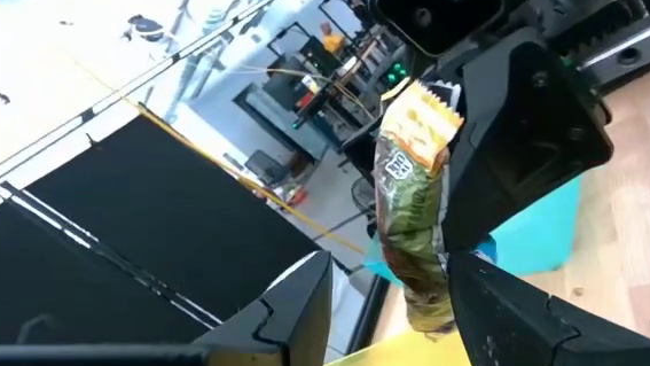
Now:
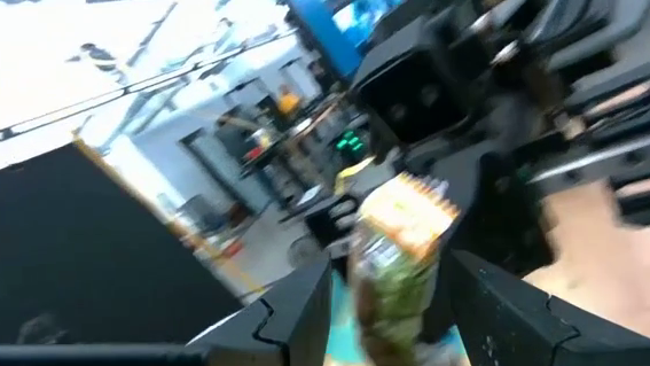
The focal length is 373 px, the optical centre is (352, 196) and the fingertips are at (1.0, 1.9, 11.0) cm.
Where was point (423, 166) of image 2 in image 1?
[456, 75]
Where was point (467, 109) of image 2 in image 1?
out of view
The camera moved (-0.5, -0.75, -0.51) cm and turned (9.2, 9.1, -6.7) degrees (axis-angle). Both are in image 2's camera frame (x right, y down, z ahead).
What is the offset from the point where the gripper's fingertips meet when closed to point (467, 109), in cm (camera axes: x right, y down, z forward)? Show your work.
In image 1: out of view, so can't triangulate
Depth by eye ≈ 16.9 cm
Right of the camera = (x - centre x) × depth / focal length = (467 - 352) × 16.9 / 373 = 5.2 cm
Down from the camera = (y - centre y) × depth / focal length = (109 - 196) × 16.9 / 373 = -3.9 cm
Offset = (right, down, depth) - fingertips = (5.2, -3.9, 16.9) - (1.0, 1.9, 11.0) = (4.2, -5.8, 5.9) cm
Would closing now pinch that exact spot? no
